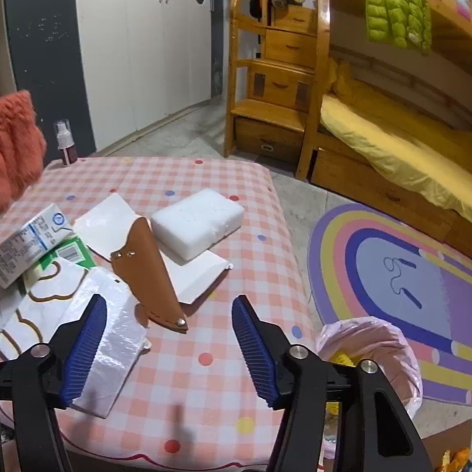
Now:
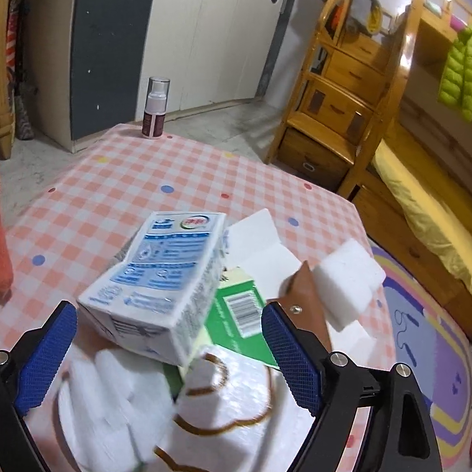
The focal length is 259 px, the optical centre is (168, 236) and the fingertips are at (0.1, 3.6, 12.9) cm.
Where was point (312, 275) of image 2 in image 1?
[151, 225]
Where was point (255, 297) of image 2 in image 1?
[77, 245]
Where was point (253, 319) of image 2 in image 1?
[75, 256]
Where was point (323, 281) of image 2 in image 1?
[158, 228]
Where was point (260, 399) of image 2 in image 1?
[73, 285]
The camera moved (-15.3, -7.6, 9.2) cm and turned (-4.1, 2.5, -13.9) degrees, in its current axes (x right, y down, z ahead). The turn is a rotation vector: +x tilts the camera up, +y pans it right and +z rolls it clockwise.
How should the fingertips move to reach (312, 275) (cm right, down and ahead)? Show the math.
In image 1: (151, 225)
Lens distortion: too large to triangulate
Depth ~ 21.6 cm
Right of the camera ~ 13.6 cm
Down from the camera ~ 3.6 cm
From the fingertips = (right, down, depth) - fingertips = (13.6, 3.6, 21.6) - (0.1, 3.6, 12.9) = (13.5, 0.0, 8.7) cm
Would the fingertips close on that exact spot? no
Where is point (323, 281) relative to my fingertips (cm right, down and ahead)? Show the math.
In image 1: (158, 228)
Lens distortion: too large to triangulate
Depth ~ 20.8 cm
Right of the camera ~ 14.4 cm
Down from the camera ~ 4.2 cm
From the fingertips = (right, down, depth) - fingertips = (14.4, 4.2, 20.8) - (0.1, 3.6, 12.9) = (14.3, 0.6, 7.9) cm
Would the fingertips close on that exact spot? no
